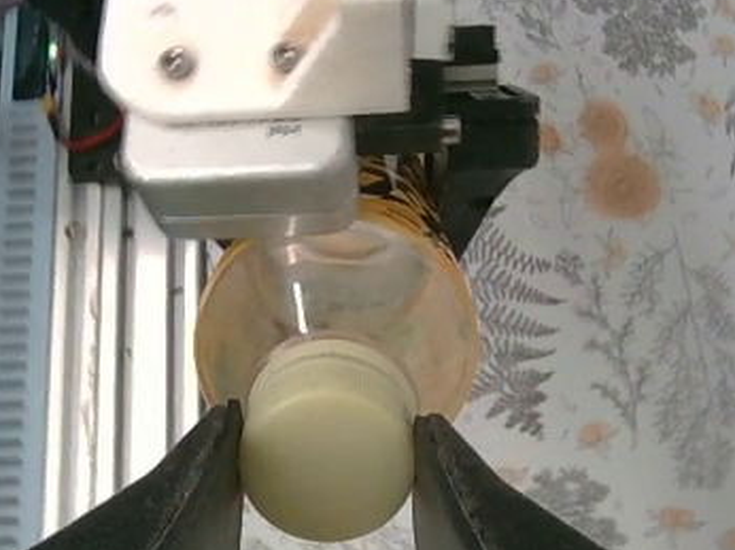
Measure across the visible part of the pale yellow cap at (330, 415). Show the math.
Physical size ≈ 3.4 cm
Endpoints: (320, 540), (337, 338)
Size in the image = √((337 - 320)² + (540 - 338)²) = 203 px
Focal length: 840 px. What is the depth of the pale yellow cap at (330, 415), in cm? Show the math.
Distance = focal length × physical size / size in the image = 840 × 3.4 / 203 = 14.1 cm
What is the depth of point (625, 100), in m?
0.524
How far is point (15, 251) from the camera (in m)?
0.508
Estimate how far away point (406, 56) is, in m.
0.132
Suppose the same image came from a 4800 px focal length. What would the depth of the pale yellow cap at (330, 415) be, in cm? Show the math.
Distance = focal length × physical size / size in the image = 4800 × 3.4 / 203 = 80.4 cm
